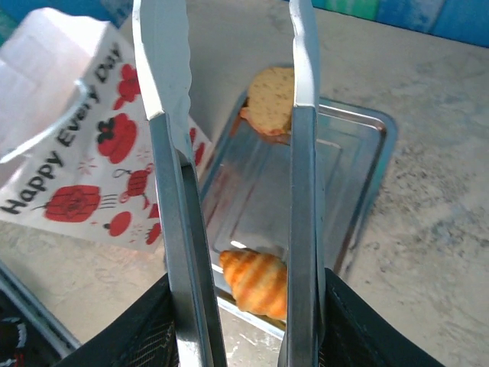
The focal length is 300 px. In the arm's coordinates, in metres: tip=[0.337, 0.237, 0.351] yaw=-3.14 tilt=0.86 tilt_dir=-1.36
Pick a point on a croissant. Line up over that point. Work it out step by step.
Croissant: pixel (255, 275)
Where the gripper would land: (309, 290)
Offset right in the image ≈ -0.065 m
Offset up in the image ≈ 0.018 m
Image right, in the arm's axes = (cos(yaw), sin(yaw)) = (cos(-3.14), sin(-3.14)) = (-1.000, -0.002)
Image up, in the arm's axes = (-sin(yaw), cos(yaw)) = (0.002, -1.000)
Move = offset right × image right + offset up × image up = -0.065 × (-1.000, -0.002) + 0.018 × (0.002, -1.000) = (0.065, -0.018) m
Target = tip + move = (0.337, 0.237) + (0.065, -0.018) = (0.402, 0.219) m
Distance to move = √(0.065² + (-0.018)²) = 0.067 m
Lined up before moving (within 0.02 m)? 0.067 ≥ 0.02, so no
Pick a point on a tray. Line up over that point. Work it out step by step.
Tray: pixel (245, 181)
Where the gripper would land: (309, 290)
Offset right in the image ≈ -0.089 m
Offset up in the image ≈ 0.164 m
Image right, in the arm's axes = (cos(yaw), sin(yaw)) = (cos(-3.14), sin(-3.14)) = (-1.000, -0.002)
Image up, in the arm's axes = (-sin(yaw), cos(yaw)) = (0.002, -1.000)
Move = offset right × image right + offset up × image up = -0.089 × (-1.000, -0.002) + 0.164 × (0.002, -1.000) = (0.089, -0.164) m
Target = tip + move = (0.337, 0.237) + (0.089, -0.164) = (0.426, 0.073) m
Distance to move = √(0.089² + (-0.164)²) = 0.187 m
Lined up before moving (within 0.02 m)? 0.187 ≥ 0.02, so no
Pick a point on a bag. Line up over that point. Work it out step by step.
Bag: pixel (77, 175)
Where the gripper would land: (309, 290)
Offset right in the image ≈ -0.215 m
Offset up in the image ≈ 0.110 m
Image right, in the arm's axes = (cos(yaw), sin(yaw)) = (cos(-3.14), sin(-3.14)) = (-1.000, -0.002)
Image up, in the arm's axes = (-sin(yaw), cos(yaw)) = (0.002, -1.000)
Move = offset right × image right + offset up × image up = -0.215 × (-1.000, -0.002) + 0.110 × (0.002, -1.000) = (0.215, -0.110) m
Target = tip + move = (0.337, 0.237) + (0.215, -0.110) = (0.552, 0.127) m
Distance to move = √(0.215² + (-0.110)²) = 0.242 m
Lined up before moving (within 0.02 m)? 0.242 ≥ 0.02, so no
